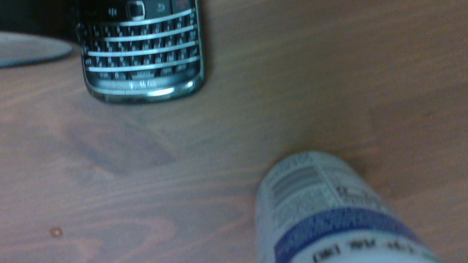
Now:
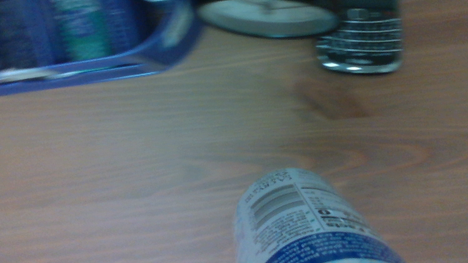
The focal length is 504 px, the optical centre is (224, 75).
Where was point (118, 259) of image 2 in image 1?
out of view
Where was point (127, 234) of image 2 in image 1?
out of view
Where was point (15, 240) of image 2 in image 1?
out of view
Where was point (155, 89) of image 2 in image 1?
out of view
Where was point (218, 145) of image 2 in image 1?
out of view
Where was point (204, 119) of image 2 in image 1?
out of view
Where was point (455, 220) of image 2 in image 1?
out of view
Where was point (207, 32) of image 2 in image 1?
out of view
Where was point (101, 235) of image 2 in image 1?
out of view
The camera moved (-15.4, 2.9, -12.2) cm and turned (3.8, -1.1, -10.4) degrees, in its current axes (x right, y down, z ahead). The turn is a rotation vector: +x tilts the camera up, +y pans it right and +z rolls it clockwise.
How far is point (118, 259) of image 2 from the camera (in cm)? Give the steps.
Same point in image 1: out of view, so can't triangulate
Depth by eye ~ 40.4 cm
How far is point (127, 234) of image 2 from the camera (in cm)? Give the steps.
Same point in image 1: out of view, so can't triangulate
Depth by eye ~ 40.5 cm
